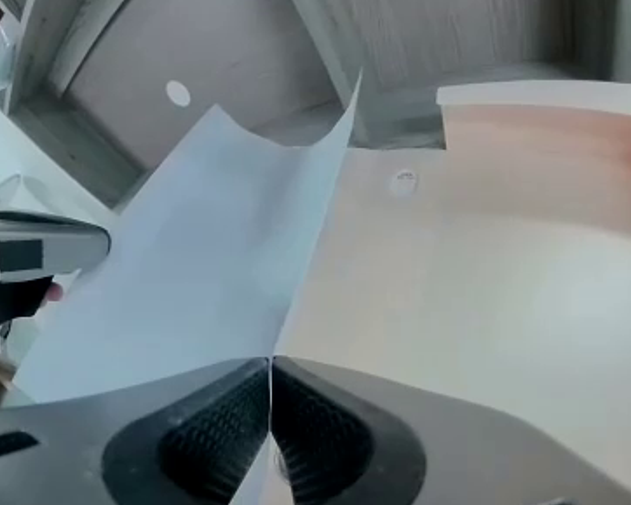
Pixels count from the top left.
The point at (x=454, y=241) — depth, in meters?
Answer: 0.159 meters.
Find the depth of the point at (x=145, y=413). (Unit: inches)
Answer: 2.3 inches.
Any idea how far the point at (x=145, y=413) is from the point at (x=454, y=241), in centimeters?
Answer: 17.4 centimeters.
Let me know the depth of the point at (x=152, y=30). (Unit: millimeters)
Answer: 261 millimeters.
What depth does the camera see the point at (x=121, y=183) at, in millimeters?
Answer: 536 millimeters.
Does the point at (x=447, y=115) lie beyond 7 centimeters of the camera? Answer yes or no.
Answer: Yes.
